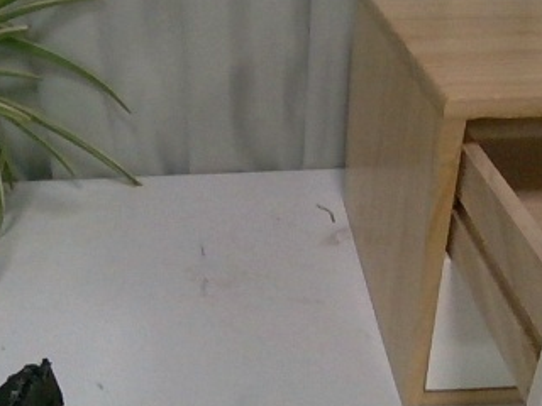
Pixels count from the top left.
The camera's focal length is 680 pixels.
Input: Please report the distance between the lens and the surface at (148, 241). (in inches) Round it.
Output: About 23 in.
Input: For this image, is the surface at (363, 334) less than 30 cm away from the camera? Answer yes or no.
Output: No
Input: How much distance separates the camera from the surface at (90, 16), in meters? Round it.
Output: The surface at (90, 16) sits about 0.58 m away.
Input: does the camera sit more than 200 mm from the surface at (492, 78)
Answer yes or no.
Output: Yes
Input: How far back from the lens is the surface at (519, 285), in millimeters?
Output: Approximately 276 mm.
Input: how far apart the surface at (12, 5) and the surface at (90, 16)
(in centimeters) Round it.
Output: Roughly 6 cm.
